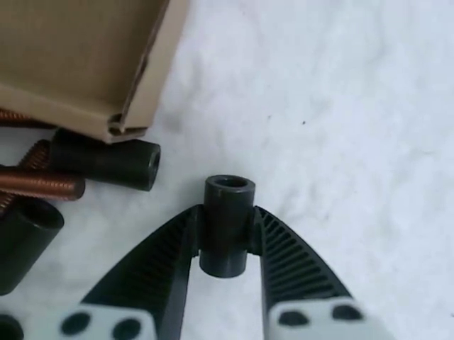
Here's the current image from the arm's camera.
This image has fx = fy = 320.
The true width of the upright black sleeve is 0.017 metres.
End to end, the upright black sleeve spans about 0.038 metres.
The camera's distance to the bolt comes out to 0.107 metres.
